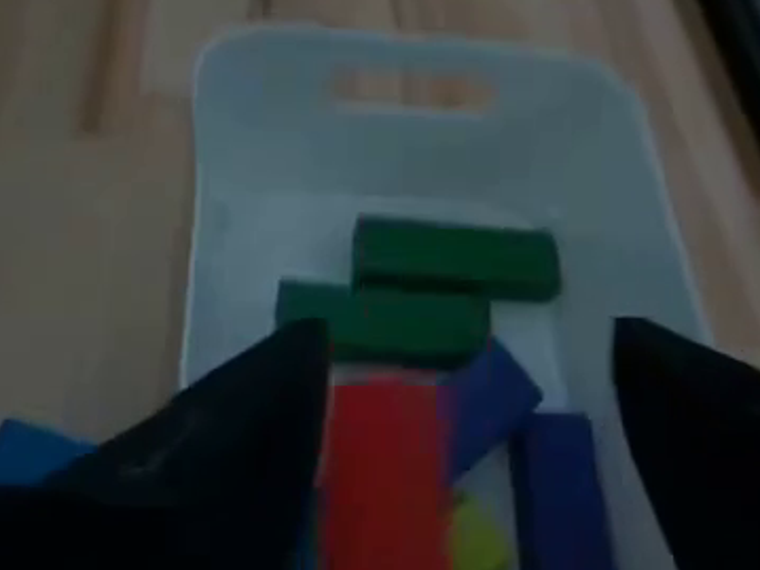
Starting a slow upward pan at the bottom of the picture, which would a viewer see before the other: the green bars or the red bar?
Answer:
the red bar
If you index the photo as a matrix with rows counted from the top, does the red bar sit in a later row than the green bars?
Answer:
yes
